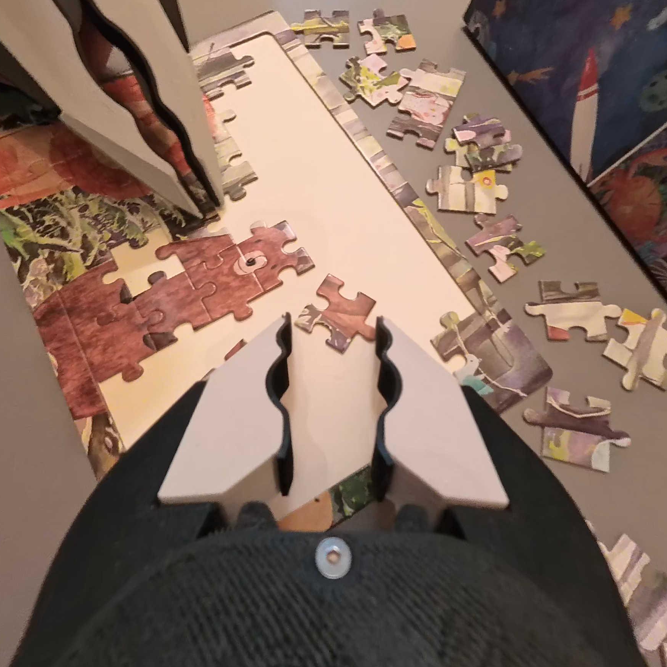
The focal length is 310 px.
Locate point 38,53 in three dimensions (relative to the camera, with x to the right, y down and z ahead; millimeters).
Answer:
(-115, -108, 125)

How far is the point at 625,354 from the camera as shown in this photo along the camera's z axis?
158 millimetres

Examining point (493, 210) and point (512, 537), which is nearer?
point (512, 537)

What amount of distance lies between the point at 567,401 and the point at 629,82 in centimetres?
16.4

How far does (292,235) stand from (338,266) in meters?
0.032

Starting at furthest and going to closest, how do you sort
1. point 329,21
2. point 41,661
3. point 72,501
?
point 329,21 → point 72,501 → point 41,661

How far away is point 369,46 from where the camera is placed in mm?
218

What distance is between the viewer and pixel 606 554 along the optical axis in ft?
0.434

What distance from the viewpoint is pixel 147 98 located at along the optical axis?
0.591 feet

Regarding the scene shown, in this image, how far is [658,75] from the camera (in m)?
0.150

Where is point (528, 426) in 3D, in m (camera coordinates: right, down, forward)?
(0.096, 0.046, 0.149)

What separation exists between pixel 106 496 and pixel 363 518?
0.359 feet

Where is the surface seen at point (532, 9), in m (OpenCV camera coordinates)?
(0.116, -0.189, 0.186)

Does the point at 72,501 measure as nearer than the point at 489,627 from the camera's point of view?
No

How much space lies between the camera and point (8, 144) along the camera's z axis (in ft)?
0.635

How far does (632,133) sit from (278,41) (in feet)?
0.732

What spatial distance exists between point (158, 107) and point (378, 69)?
0.480 feet

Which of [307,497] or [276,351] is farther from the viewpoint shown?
[307,497]

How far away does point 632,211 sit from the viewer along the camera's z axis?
17.0 cm

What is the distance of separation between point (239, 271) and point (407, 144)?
0.133 meters

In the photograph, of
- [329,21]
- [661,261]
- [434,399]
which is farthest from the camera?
[329,21]

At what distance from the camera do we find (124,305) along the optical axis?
0.541ft

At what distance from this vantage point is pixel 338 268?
172 mm
